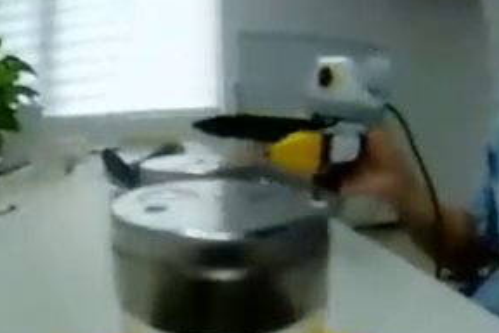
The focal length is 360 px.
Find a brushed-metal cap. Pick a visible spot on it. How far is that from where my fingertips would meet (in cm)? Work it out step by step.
Where the fingertips would meet: at (219, 322), depth ≈ 12.4 cm
Brushed-metal cap: at (222, 257), depth ≈ 7.2 cm
Ahead = object depth - fingertip depth = 7.2 - 12.4 = -5.2 cm
Right of the fingertips ≈ 0.2 cm
Down from the fingertips ≈ -3.5 cm
Total distance = √(ahead² + right² + down²) = √((-5.2)² + 0.2² + (-3.5)²) = 6.3 cm
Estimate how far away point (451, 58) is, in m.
2.47
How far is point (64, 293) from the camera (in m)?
0.28
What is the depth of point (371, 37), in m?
2.36
